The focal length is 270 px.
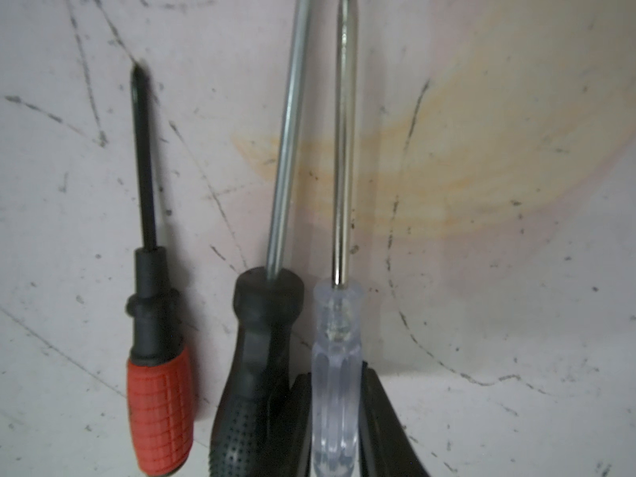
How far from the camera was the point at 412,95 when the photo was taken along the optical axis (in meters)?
0.075

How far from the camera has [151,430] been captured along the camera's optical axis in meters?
0.089

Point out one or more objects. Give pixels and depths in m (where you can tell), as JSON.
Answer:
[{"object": "clear-handled screwdriver", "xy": [336, 327]}, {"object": "red-handled screwdriver", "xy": [160, 408], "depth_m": 0.089}, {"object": "black-handled screwdriver", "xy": [254, 354], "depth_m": 0.080}]

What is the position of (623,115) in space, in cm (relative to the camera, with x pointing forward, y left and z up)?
(7.2, -8.9, 3.3)

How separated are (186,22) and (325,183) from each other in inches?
2.18

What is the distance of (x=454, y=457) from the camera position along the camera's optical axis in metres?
0.110

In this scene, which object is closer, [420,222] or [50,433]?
[420,222]

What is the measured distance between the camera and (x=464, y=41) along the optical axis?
2.77 inches

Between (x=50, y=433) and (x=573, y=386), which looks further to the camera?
(x=50, y=433)

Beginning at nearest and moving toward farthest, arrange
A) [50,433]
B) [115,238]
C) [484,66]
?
[484,66], [115,238], [50,433]

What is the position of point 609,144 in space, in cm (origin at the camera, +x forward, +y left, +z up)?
(7.5, -8.7, 2.6)

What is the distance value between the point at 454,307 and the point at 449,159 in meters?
0.047

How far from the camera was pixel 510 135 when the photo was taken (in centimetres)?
7.6

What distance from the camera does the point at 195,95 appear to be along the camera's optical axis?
0.079 m

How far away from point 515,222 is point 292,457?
3.52 inches

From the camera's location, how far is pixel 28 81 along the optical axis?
0.266ft

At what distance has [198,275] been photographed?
0.094 metres

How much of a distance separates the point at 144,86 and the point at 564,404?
178 millimetres
